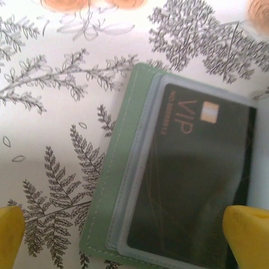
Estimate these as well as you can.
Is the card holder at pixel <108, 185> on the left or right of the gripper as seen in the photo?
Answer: left
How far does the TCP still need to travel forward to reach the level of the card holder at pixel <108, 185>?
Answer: 0.020 metres
